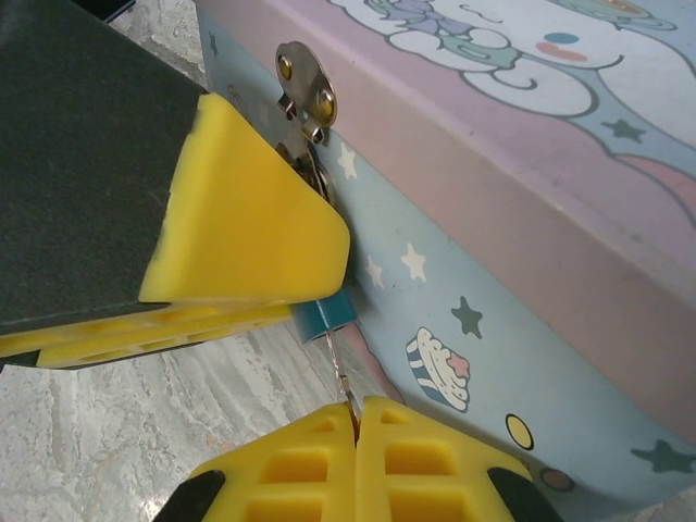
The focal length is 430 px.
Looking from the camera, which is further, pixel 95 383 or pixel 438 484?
pixel 95 383

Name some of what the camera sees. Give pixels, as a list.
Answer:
- key [339, 367]
- padlock [324, 314]
- tin [522, 228]

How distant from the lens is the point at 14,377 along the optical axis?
20.4 centimetres

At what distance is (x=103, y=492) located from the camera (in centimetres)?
16.6

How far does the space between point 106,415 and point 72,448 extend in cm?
1.8

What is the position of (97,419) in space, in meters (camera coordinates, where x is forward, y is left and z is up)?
(0.182, 0.109, -0.069)

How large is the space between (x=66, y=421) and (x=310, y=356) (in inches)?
4.52

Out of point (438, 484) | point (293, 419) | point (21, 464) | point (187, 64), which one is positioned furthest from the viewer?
point (187, 64)

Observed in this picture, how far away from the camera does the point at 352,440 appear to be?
73mm

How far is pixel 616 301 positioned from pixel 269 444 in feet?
0.19

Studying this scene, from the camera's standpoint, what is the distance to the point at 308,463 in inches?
2.85

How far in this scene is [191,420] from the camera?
0.17 meters

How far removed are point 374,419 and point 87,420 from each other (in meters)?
0.16

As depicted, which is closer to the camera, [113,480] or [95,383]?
[113,480]

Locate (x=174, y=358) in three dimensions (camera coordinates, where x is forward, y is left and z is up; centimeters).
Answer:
(18.6, 7.7, -4.3)

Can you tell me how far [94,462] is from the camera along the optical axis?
0.17m

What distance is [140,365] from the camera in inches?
7.42

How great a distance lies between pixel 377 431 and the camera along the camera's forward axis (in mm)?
76
